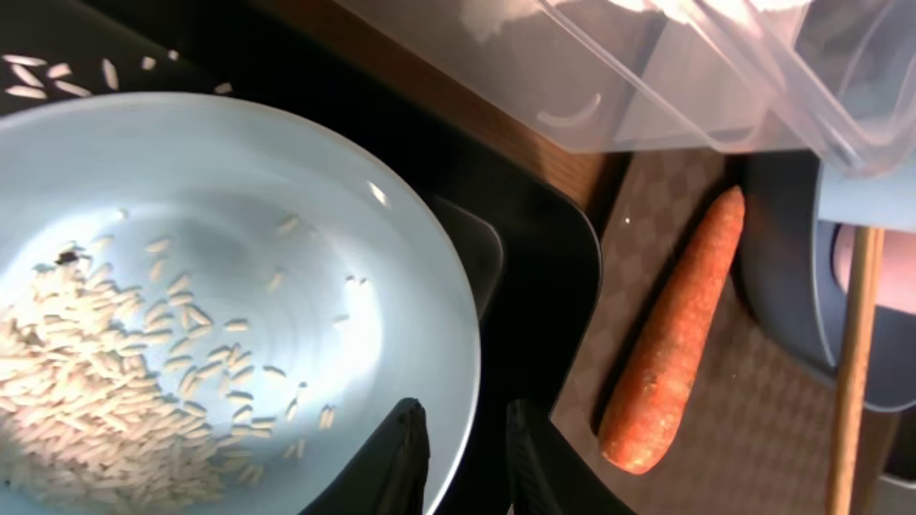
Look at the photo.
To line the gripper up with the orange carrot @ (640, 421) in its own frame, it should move 72 mm to the right and 66 mm down.
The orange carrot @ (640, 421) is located 118 mm from the end effector's fingertips.
